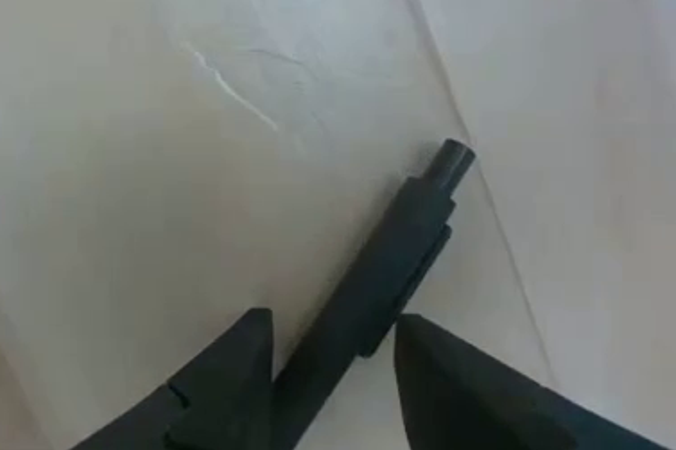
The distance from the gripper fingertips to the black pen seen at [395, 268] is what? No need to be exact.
Approximately 2cm

